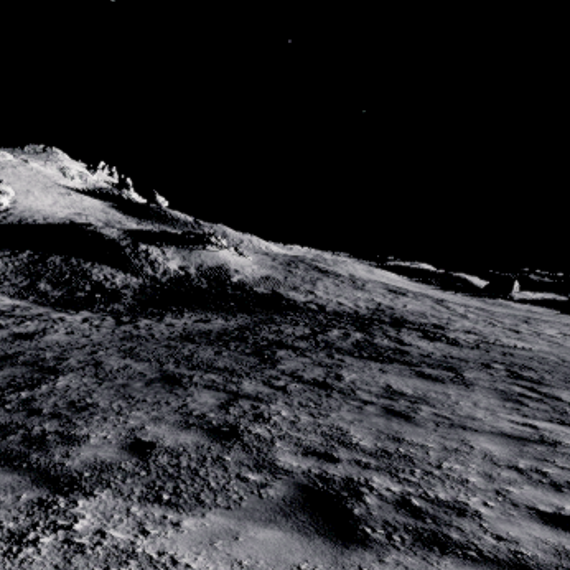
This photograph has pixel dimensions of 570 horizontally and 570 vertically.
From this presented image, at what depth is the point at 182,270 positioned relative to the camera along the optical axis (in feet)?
127

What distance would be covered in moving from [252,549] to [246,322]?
59.8 ft

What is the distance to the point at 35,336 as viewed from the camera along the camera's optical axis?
574 inches

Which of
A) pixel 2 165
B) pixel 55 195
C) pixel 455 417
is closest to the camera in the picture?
pixel 455 417

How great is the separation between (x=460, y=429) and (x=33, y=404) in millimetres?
6180

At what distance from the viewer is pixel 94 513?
14.1 ft

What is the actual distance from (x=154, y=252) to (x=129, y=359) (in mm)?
29655

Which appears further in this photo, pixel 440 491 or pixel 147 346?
pixel 147 346

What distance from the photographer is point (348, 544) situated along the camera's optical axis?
4.01 meters

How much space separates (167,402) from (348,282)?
37131 mm

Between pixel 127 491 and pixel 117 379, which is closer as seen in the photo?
pixel 127 491

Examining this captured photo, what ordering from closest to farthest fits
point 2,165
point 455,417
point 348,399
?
point 455,417
point 348,399
point 2,165

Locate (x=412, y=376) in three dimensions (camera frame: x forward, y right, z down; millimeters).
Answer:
(12232, 2872, 2004)

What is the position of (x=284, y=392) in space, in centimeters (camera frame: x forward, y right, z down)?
(952, -2, 184)

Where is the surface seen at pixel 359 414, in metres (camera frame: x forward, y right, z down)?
(8.29, 1.13, 1.92)

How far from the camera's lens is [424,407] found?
923cm

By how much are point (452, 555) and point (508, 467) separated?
254cm

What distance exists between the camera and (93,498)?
4.65m

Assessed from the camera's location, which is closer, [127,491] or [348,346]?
[127,491]

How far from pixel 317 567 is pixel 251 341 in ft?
40.8

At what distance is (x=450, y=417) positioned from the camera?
8.60 meters

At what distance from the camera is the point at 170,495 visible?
4.81m

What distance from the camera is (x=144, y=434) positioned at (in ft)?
21.6
